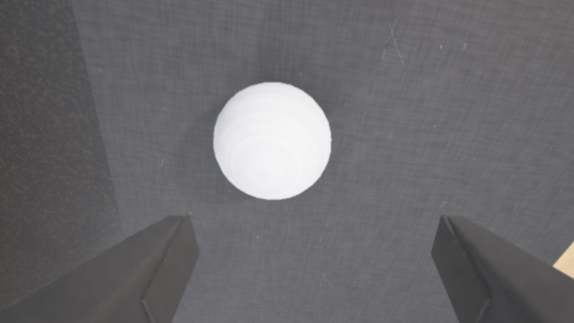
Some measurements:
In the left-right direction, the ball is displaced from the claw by 0.8 in to the left.
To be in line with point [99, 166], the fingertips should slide 6.3 in to the left.
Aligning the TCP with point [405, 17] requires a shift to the right.
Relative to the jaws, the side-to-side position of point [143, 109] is 4.5 in to the left.
